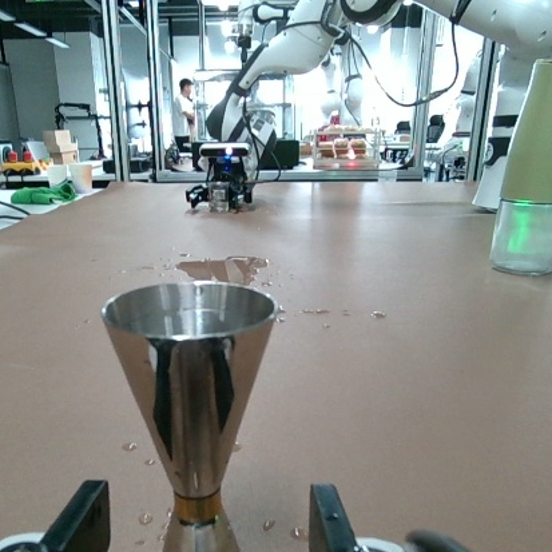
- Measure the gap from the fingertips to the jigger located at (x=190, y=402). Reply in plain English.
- Around 5.9 cm, I'd say.
